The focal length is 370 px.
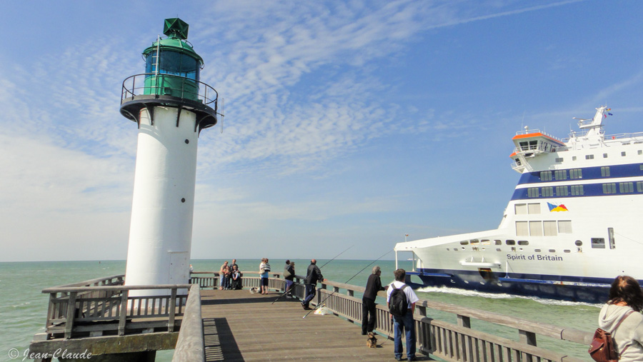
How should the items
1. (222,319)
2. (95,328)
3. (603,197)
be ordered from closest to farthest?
1. (95,328)
2. (222,319)
3. (603,197)

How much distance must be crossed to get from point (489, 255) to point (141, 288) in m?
27.0

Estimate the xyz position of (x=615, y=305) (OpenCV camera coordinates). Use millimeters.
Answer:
(2265, 963, 2854)

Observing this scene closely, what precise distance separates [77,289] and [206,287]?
11963 millimetres

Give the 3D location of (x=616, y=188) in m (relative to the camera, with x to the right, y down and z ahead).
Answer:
(21.06, 0.51, 26.41)

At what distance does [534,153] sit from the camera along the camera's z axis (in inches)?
1170

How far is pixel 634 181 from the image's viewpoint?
2584 centimetres

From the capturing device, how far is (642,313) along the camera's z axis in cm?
284

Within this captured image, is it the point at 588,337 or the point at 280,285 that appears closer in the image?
the point at 588,337

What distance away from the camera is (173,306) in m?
8.60

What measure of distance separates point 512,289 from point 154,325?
26.6m

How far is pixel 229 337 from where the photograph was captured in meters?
7.72

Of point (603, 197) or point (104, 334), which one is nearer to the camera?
point (104, 334)

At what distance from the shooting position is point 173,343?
8.48 m

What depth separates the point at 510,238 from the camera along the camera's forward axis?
2858 cm

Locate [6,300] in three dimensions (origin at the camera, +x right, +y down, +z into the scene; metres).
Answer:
(-25.25, 9.57, 29.72)

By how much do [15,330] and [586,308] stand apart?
3265cm

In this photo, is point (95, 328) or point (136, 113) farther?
point (136, 113)

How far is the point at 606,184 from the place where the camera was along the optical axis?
26797 millimetres

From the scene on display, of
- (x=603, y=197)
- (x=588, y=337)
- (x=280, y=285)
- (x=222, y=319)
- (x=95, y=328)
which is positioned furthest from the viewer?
(x=603, y=197)

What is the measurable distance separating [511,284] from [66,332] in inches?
1106

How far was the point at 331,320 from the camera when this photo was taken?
31.1 ft

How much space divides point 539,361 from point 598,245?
27969 mm
